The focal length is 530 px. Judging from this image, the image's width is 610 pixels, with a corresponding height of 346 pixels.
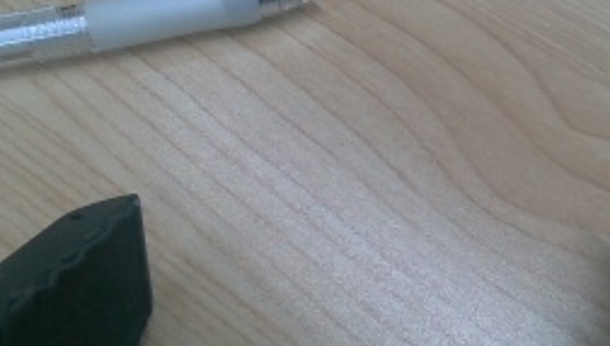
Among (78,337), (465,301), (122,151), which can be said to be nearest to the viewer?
(78,337)

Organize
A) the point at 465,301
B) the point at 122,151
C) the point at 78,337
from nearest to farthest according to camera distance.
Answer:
the point at 78,337
the point at 465,301
the point at 122,151

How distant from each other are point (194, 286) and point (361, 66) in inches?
2.44

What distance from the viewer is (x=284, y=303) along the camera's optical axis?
9.9cm

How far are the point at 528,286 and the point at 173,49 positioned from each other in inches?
3.79

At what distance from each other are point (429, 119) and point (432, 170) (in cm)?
1.3

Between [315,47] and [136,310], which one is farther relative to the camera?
[315,47]

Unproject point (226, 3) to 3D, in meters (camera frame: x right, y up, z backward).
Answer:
(-0.018, 0.039, -0.125)

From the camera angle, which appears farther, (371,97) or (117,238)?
(371,97)

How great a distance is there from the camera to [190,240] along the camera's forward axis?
0.106 meters

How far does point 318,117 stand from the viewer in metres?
0.118

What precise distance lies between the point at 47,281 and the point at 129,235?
0.018 meters

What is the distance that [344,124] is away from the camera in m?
0.116

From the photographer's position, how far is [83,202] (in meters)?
0.112

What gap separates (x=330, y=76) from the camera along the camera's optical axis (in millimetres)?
123

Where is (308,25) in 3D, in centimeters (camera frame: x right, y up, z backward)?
(0.1, 3.6, -13.1)

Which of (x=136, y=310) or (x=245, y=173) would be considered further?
(x=245, y=173)

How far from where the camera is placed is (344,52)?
12.6 cm

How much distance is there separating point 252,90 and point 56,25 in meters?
0.046

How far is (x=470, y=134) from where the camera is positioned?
0.370ft

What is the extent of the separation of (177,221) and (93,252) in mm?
37

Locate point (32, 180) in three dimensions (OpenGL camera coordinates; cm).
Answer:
(-5.7, -0.2, -11.5)

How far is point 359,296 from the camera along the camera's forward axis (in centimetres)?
9.8
